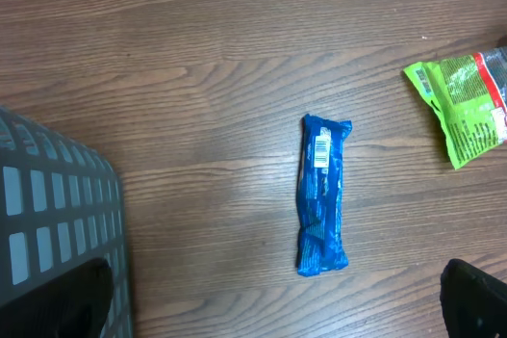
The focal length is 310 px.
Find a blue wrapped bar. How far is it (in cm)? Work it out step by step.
Position in the image: (322, 195)
Endpoints: (320, 272), (325, 119)
Size in pixels = sqrt((325 - 320)^2 + (272 - 119)^2) = 153 px
Actual size ≈ 18.2 cm
Depth = focal length * actual size / size in pixels = 310 * 18.2 / 153 = 36.9 cm
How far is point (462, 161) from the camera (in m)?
0.378
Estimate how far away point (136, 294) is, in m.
0.376
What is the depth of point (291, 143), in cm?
39.4
